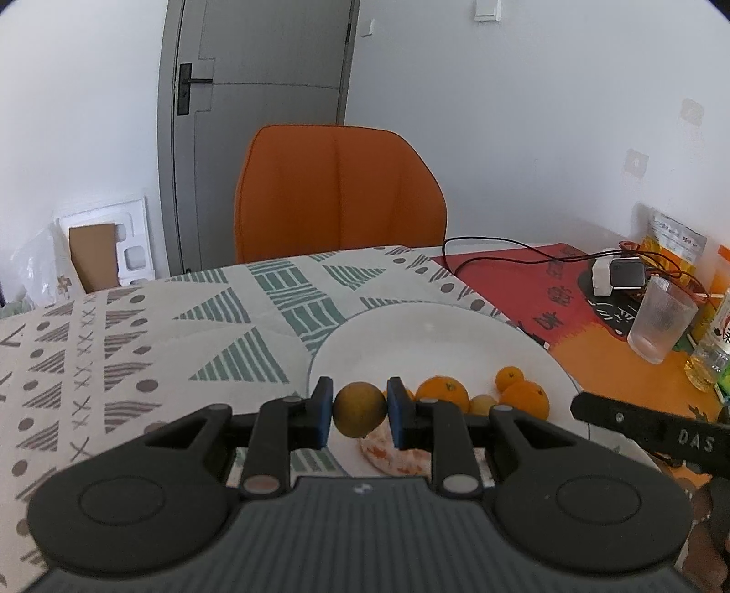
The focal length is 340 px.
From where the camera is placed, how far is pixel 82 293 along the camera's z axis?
1071 mm

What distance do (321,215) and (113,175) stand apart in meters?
1.120

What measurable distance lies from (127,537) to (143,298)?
343 mm

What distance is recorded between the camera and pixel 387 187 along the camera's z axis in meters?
0.713

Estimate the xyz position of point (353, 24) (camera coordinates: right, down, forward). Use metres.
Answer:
(-0.047, -1.338, 1.208)

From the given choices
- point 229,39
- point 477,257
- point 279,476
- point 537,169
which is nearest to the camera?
point 279,476

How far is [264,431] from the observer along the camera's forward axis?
0.262 feet

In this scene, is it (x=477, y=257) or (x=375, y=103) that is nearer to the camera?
(x=477, y=257)

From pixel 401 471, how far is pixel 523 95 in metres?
0.928

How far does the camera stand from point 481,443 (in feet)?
0.302

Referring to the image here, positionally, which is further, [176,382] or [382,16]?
[382,16]

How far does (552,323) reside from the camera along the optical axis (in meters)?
0.381

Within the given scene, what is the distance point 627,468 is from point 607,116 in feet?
2.693

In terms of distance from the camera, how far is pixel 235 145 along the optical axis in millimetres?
1304

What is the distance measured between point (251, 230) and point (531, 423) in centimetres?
54.1

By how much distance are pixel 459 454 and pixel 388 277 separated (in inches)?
13.50

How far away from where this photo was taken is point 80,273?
111.2 centimetres

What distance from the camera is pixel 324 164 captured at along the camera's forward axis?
0.648 m

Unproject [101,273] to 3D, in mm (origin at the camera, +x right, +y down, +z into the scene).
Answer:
(-1160, -146, 1181)

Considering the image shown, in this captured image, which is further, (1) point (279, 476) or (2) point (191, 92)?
(2) point (191, 92)

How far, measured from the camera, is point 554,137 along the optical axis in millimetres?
666

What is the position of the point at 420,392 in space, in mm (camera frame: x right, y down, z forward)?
(38, 57, 221)

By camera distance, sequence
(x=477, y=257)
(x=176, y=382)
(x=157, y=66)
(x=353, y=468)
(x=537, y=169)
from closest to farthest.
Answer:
(x=353, y=468)
(x=176, y=382)
(x=477, y=257)
(x=537, y=169)
(x=157, y=66)
